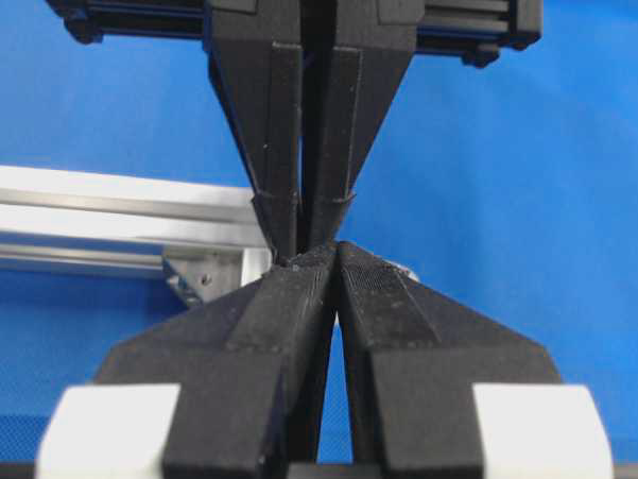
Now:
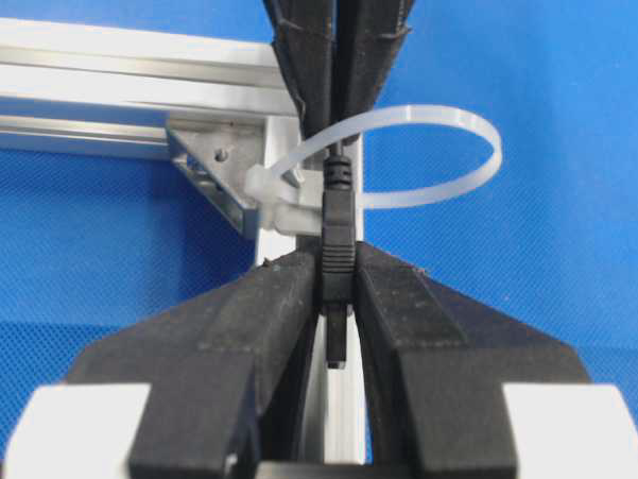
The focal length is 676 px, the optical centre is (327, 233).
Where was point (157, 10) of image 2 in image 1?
[154, 152]
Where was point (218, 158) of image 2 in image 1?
[203, 282]
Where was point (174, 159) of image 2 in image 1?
[168, 280]
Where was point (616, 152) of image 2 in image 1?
[529, 271]
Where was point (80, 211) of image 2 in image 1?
[88, 323]
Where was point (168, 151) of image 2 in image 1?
[163, 273]
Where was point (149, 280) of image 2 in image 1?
hidden
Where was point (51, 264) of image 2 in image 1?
[64, 367]
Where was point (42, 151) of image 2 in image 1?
[58, 271]
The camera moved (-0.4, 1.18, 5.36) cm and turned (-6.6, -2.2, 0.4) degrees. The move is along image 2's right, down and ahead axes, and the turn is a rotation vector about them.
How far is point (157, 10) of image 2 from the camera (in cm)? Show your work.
Same point in image 1: (154, 152)
Lens distortion: small
Corrected for the turn = (154, 152) rotated by (6.6, 2.2, -0.4) degrees = (177, 74)
Shift in y = 74 - 10 = 64 px
Pixels from centre = 74 - 233 = -159 px
Depth = (focal length * move down - pixels from centre * move ahead) / shift = (676 * 1.18 - (-159) * 5.36) / 64 = (797.68 - (-852.24)) / 64 = 1649.92 / 64 = 25.8 cm
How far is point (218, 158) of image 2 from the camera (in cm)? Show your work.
Same point in image 1: (203, 282)
Lens distortion: small
Corrected for the turn = (203, 282) rotated by (6.6, 2.2, -0.4) degrees = (230, 205)
Shift in y = 205 - 158 = 47 px
Pixels from centre = 205 - 233 = -28 px
Depth = (focal length * move down - pixels from centre * move ahead) / shift = (676 * 1.18 - (-28) * 5.36) / 47 = (797.68 - (-150.08)) / 47 = 947.76 / 47 = 20.2 cm
